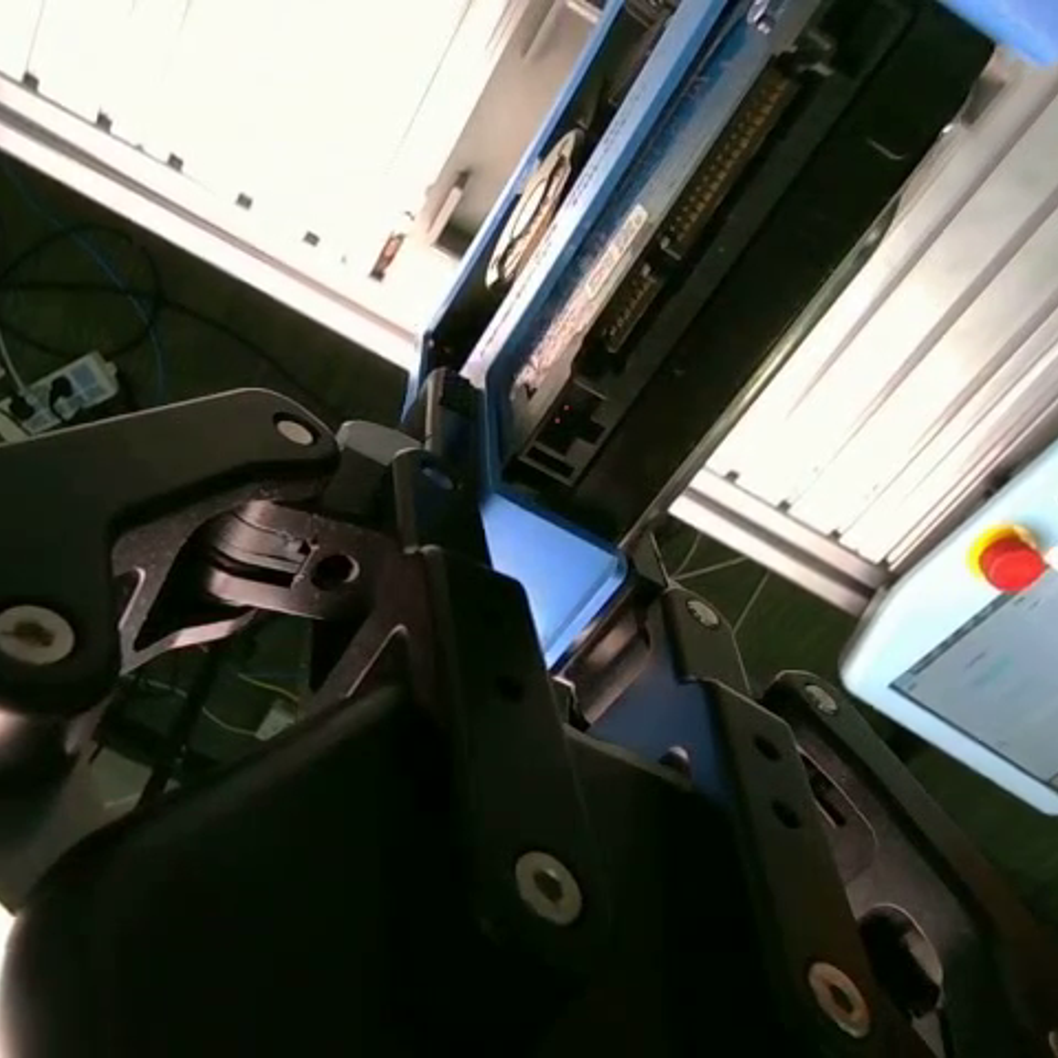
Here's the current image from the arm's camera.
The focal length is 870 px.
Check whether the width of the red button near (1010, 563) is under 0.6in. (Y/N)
N.
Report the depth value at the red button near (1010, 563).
47.8cm.
